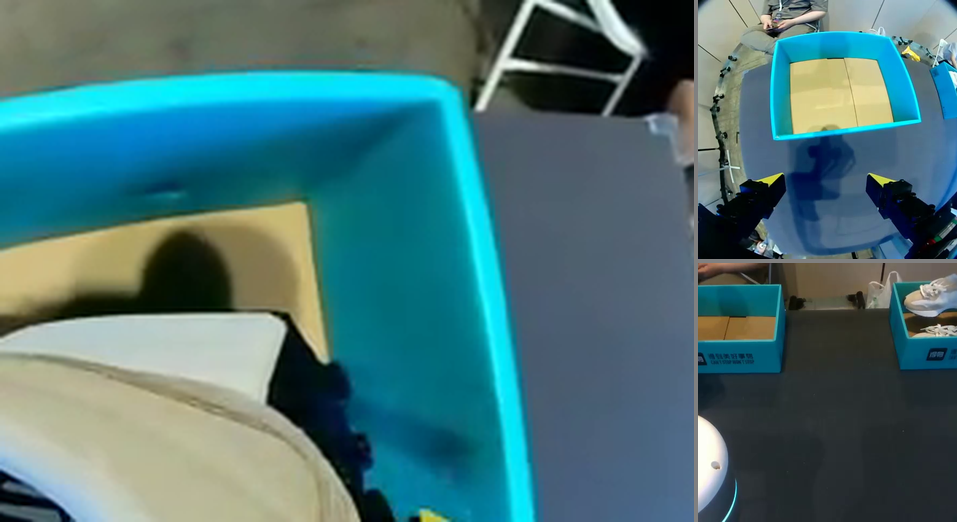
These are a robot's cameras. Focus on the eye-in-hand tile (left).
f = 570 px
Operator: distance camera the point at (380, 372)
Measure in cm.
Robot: That's 22.1 centimeters.
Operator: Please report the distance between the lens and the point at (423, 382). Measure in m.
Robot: Around 0.188 meters.
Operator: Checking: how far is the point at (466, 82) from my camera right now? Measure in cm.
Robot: The point at (466, 82) sits about 127.4 centimeters away.
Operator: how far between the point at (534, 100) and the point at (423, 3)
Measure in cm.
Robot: The distance is about 36.8 centimeters.
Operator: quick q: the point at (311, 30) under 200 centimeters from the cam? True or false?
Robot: True.
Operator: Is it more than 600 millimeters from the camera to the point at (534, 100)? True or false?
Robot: True.
